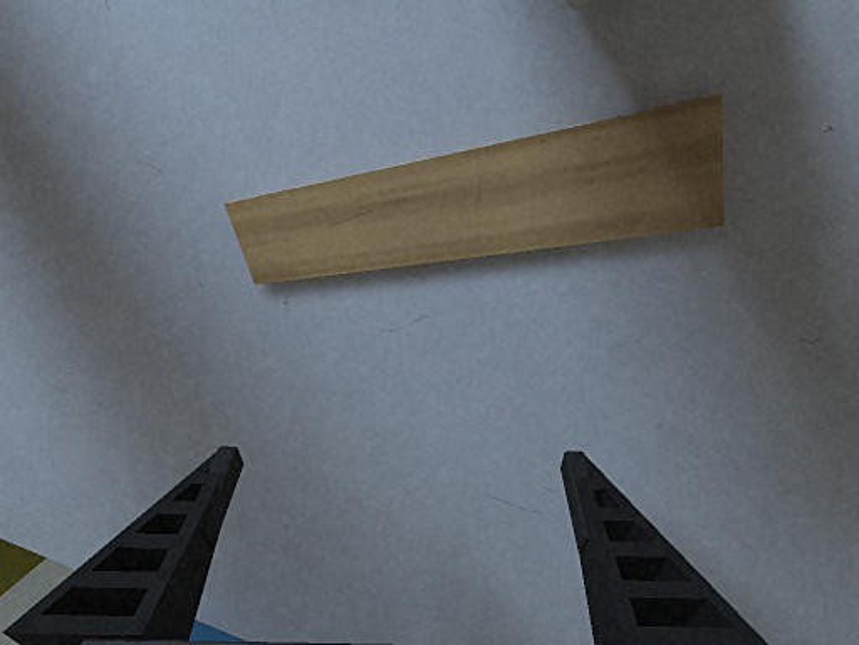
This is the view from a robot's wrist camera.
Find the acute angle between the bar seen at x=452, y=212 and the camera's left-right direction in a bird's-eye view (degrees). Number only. 14
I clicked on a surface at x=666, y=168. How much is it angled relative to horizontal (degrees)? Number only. 0
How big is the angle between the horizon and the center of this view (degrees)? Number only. 57
